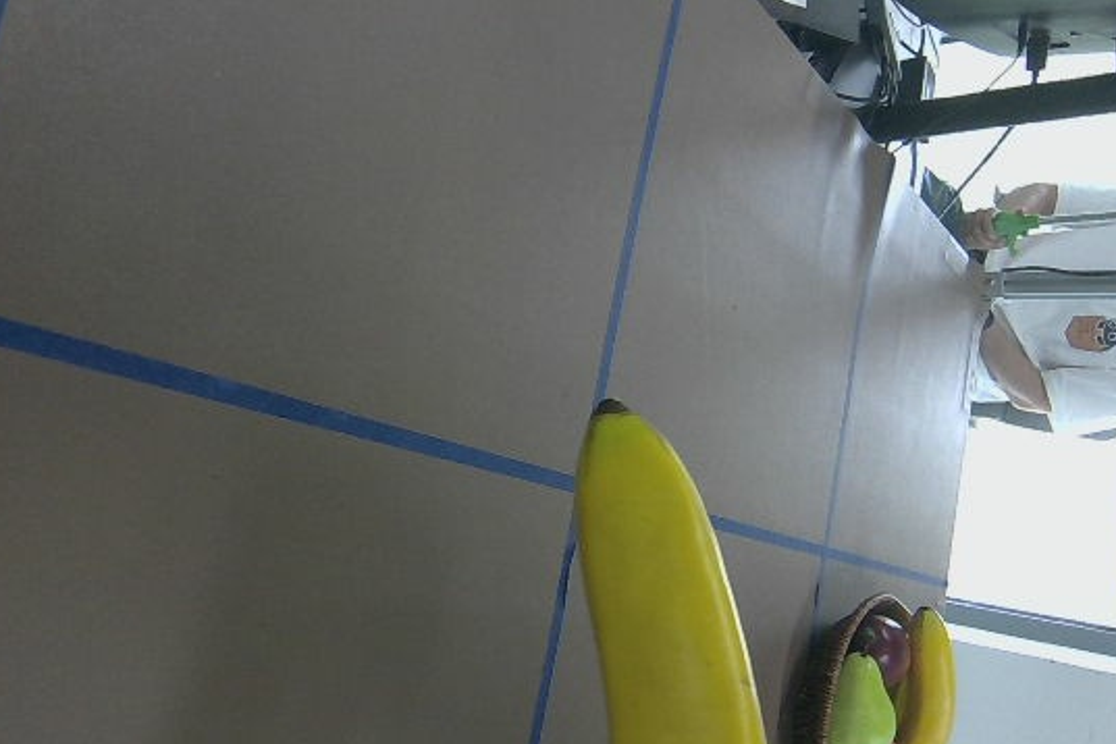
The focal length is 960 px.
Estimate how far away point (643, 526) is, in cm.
23.0
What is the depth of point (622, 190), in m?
0.62
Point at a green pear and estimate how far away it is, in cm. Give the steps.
Position in the image: (861, 711)
Edges: (832, 704), (894, 711)
Size in pixels = √((894 − 832)² + (711 − 704)²) = 62 px
Actual size ≈ 5.5 cm
Distance from the camera = focal length × actual size ÷ size in pixels = 960 × 5.5 ÷ 62 = 85.2 cm
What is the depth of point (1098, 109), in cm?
96.9
